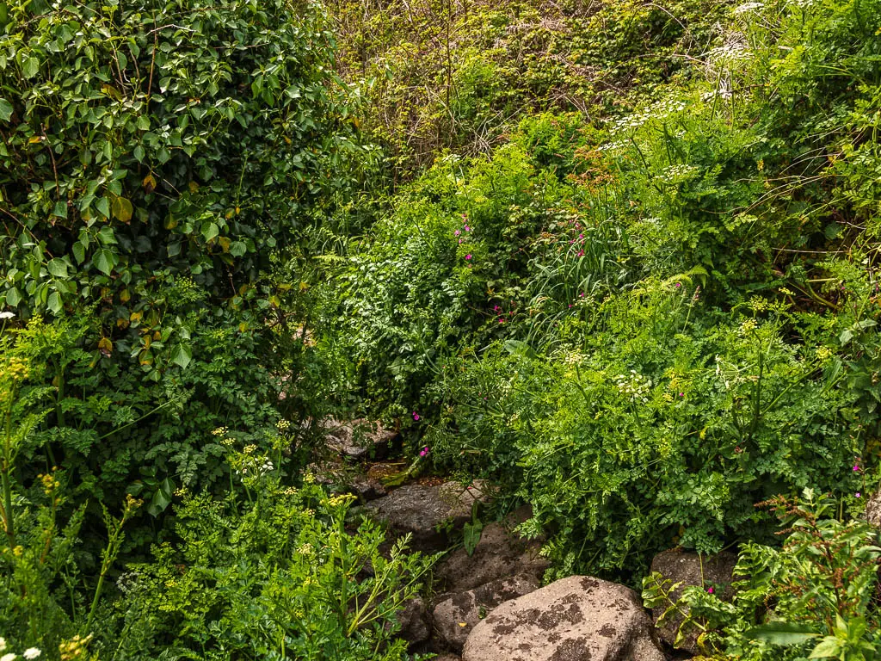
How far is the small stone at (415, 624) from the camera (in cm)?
291.4
